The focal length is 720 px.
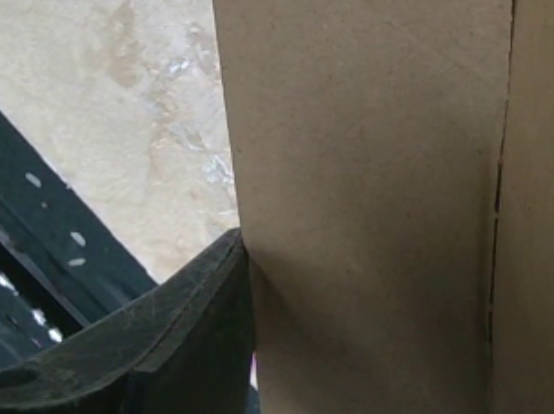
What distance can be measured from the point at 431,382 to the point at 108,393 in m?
0.078

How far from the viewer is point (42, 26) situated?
0.727ft

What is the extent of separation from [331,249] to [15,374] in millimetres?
60

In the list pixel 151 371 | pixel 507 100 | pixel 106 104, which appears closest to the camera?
pixel 151 371

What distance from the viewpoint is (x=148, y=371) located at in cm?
7.8

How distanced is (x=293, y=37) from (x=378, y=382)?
0.066 m

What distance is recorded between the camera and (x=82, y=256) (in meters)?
0.258

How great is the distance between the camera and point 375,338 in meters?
0.131

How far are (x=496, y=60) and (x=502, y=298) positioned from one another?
0.126ft

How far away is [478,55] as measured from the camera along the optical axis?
4.00 inches

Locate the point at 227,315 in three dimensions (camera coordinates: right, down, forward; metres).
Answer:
(-0.007, 0.016, 0.107)

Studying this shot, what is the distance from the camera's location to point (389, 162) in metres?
0.114

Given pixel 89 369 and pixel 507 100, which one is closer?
pixel 89 369

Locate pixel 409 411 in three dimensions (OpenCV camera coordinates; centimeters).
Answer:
(2.5, 3.9, 13.6)

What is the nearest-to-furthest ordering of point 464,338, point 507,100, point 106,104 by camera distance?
point 507,100, point 464,338, point 106,104

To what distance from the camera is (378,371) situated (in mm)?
134

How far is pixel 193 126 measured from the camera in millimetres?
226

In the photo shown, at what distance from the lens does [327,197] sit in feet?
0.397

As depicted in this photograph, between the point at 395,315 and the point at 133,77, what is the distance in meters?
0.129

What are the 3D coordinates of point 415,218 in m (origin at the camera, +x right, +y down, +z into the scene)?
(0.023, 0.002, 0.117)

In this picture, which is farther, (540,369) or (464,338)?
(464,338)

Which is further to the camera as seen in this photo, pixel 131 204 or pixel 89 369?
pixel 131 204

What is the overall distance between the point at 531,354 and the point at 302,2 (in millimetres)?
61
